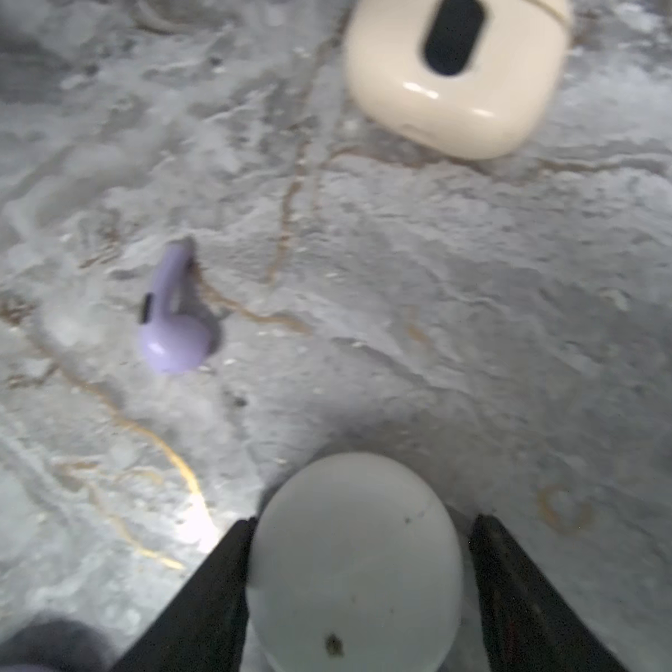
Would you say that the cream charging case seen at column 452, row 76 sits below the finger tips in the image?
No.

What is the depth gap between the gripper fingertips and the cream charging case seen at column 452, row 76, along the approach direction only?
The cream charging case is 3.9 centimeters ahead.

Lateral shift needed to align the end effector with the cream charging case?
2.2 centimeters to the right, approximately.

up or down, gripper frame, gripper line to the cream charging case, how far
Nudge it 9.7 centimeters up.

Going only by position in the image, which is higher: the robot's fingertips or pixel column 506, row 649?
The robot's fingertips are higher in the image.

